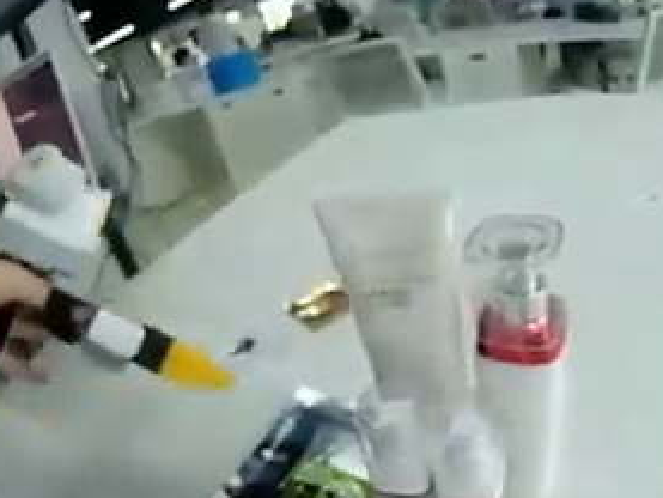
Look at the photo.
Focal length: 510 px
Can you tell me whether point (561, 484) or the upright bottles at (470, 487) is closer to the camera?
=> The upright bottles at (470, 487)
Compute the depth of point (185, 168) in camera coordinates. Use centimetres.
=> About 363.3 centimetres
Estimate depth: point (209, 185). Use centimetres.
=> About 364.2 centimetres
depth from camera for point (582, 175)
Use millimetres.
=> About 627 millimetres
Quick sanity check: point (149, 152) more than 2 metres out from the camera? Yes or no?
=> Yes
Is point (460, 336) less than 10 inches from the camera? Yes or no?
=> Yes
